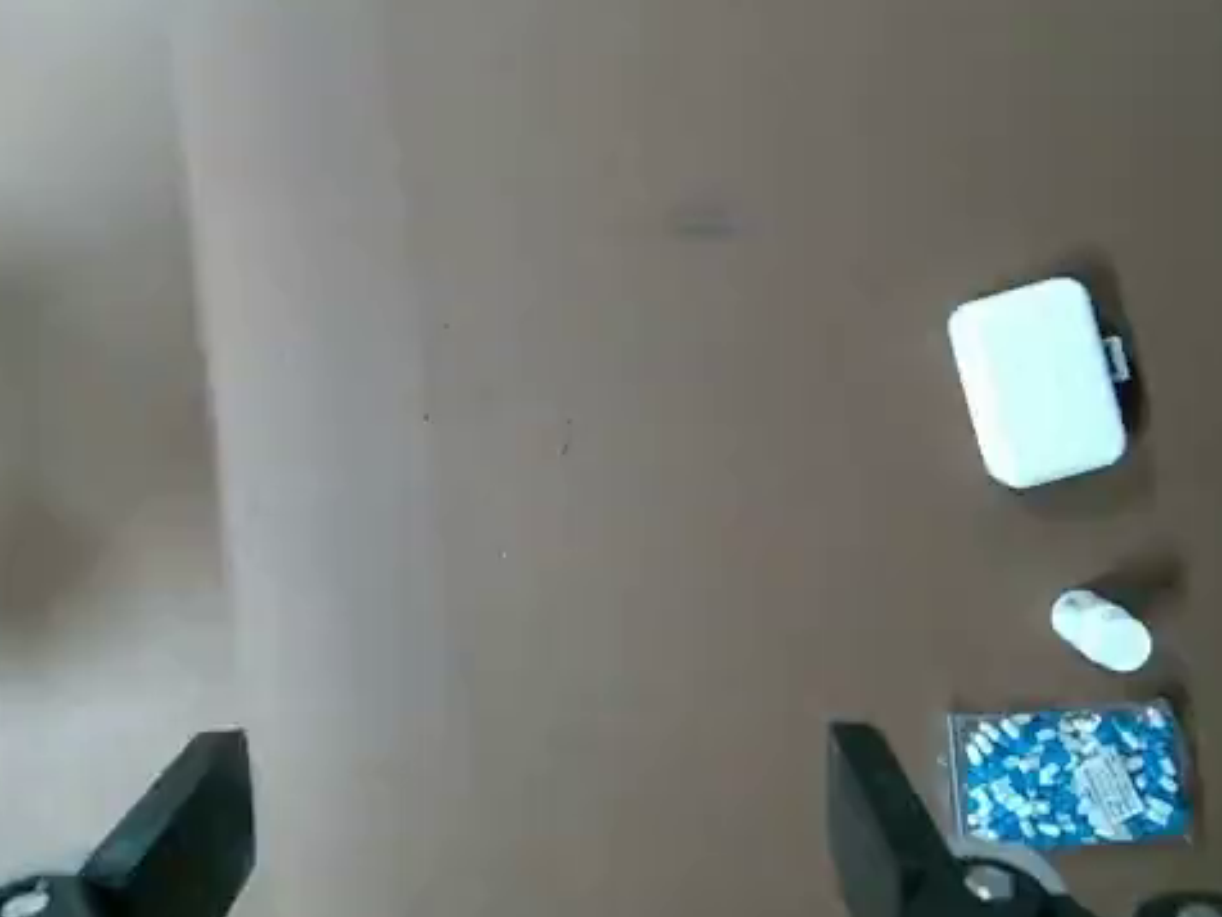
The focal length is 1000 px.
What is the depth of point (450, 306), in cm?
59.2
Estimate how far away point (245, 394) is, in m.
0.60
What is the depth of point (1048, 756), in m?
0.58
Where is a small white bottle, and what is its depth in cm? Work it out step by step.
Pixel: (1087, 620)
Endpoints: (1056, 604), (1149, 659)
Size in pixels = √((1149 - 1056)² + (659 - 604)²) = 108 px
True size ≈ 5.8 cm
Distance from the camera = focal length × true size / size in pixels = 1000 × 5.8 / 108 = 53.7 cm
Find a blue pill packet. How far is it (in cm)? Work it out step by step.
Pixel: (1056, 779)
Endpoints: (957, 785), (1188, 770)
Size in pixels = √((1188 - 957)² + (785 - 770)²) = 231 px
True size ≈ 13.4 cm
Distance from the camera = focal length × true size / size in pixels = 1000 × 13.4 / 231 = 58.0 cm
